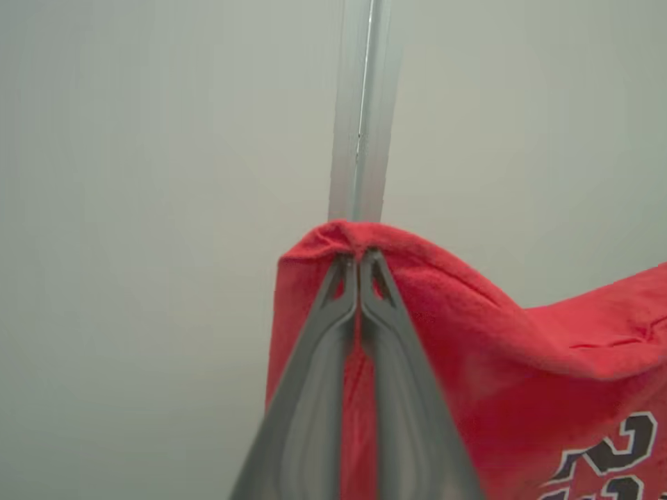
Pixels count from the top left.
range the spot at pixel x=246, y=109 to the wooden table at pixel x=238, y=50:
no wooden table visible
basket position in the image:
not visible
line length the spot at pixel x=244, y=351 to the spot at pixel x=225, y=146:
24.0 cm
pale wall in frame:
yes
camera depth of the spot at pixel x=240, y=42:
32.5 cm
